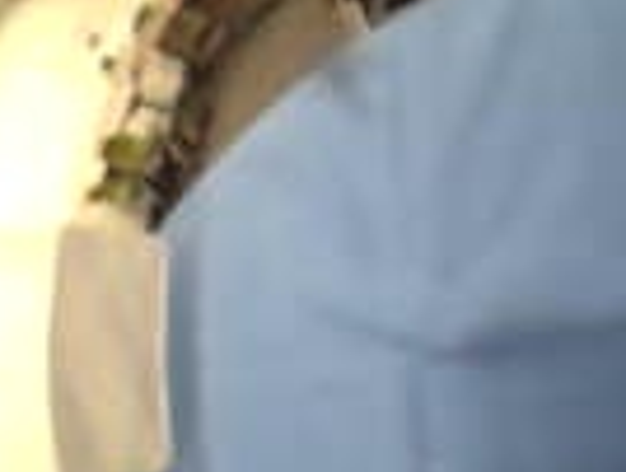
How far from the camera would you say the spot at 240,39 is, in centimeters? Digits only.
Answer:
302
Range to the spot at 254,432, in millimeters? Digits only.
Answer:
268
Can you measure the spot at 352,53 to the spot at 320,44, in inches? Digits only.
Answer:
72
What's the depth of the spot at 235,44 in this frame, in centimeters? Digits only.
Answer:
306
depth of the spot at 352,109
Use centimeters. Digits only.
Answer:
26
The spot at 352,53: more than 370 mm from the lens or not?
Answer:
Nope
